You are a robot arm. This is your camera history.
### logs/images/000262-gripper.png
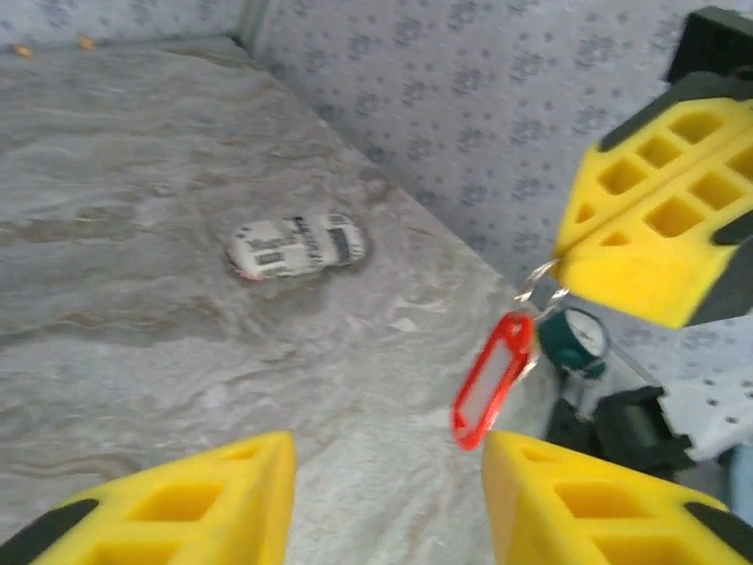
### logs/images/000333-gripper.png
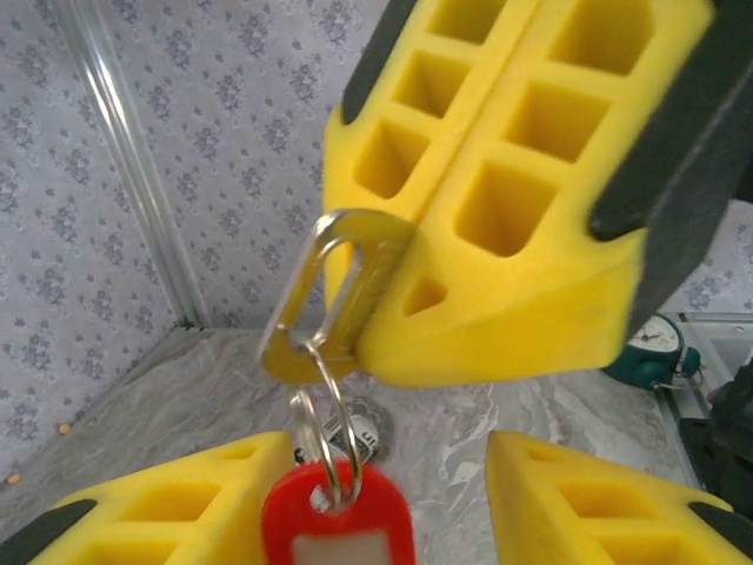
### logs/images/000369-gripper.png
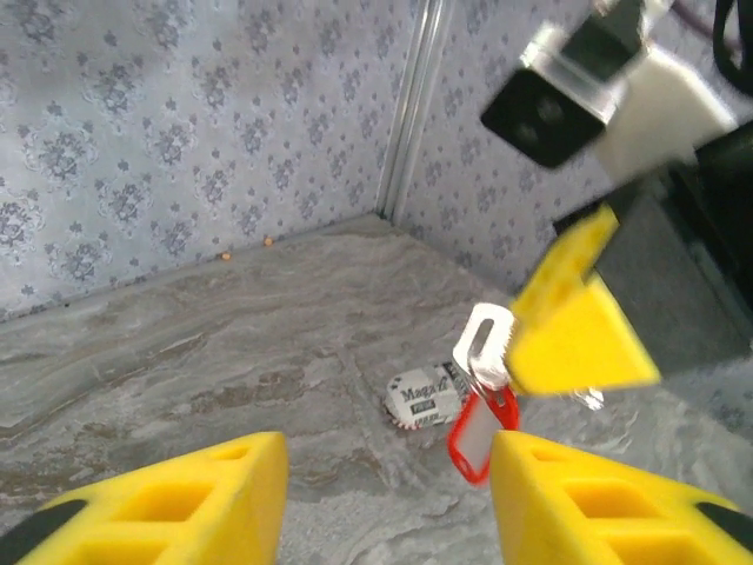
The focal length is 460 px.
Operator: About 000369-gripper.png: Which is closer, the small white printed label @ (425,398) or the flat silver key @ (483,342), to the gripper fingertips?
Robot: The flat silver key
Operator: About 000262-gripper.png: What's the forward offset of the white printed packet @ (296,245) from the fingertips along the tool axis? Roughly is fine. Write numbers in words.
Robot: Thirty-eight centimetres
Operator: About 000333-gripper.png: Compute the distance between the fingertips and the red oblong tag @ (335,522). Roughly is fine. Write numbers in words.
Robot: Three centimetres
